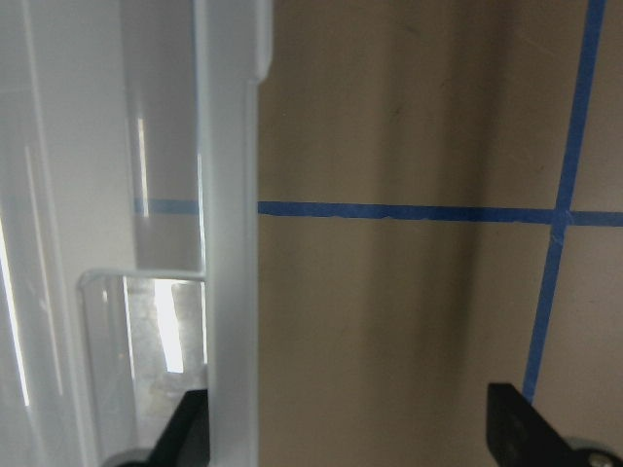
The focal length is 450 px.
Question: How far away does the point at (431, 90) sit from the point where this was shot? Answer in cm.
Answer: approximately 28.4 cm

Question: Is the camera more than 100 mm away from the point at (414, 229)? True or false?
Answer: true

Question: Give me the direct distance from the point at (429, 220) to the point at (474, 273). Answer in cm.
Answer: approximately 5.1 cm

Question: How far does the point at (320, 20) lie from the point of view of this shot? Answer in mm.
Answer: approximately 275 mm

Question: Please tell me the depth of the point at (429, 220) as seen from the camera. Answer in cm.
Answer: approximately 30.8 cm

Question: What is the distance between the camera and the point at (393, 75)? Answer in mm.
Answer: approximately 282 mm

